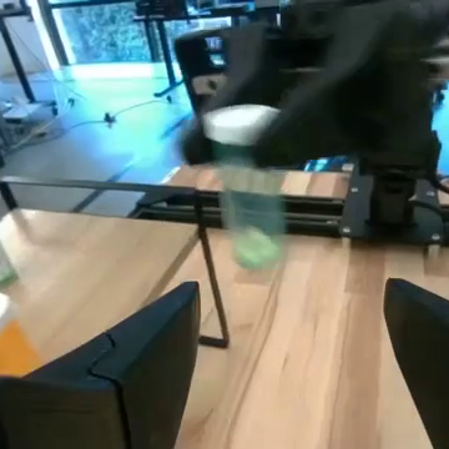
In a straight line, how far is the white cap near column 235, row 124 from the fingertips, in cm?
6.4 cm
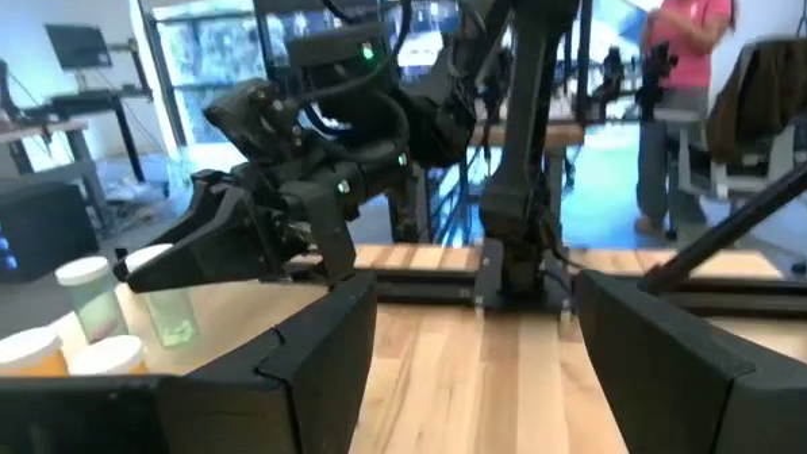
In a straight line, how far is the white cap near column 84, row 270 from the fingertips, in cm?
29.2 cm
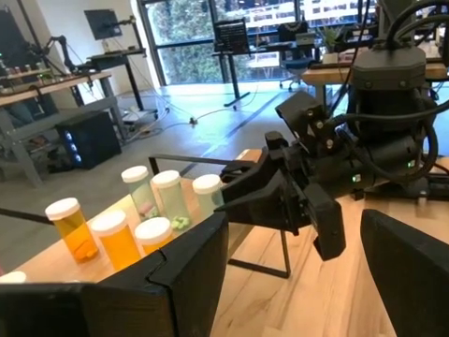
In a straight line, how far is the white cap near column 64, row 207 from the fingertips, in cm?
26.3 cm
